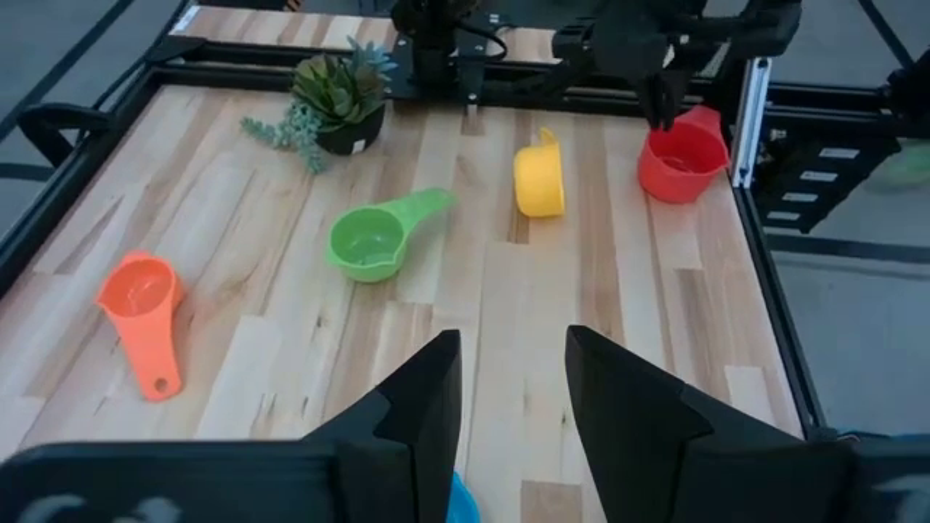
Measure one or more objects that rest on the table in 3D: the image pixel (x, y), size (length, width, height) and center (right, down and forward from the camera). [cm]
orange measuring cup: [140, 297]; [13.2, 6.4, 3.2]; [-27.5, 5.4, 41.7] cm
yellow measuring cup: [538, 169]; [13.1, 5.0, 7.1]; [7.9, -11.0, 51.1] cm
green measuring cup: [368, 243]; [12.9, 7.8, 4.0]; [-6.6, -1.9, 46.5] cm

